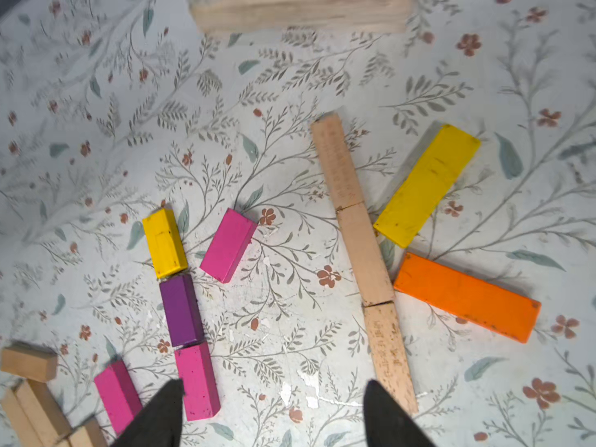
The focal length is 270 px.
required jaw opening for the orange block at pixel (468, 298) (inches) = 1.1
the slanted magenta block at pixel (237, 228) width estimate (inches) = 1.3
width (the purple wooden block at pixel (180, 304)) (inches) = 1.3
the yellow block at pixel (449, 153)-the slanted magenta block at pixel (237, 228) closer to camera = yellow block
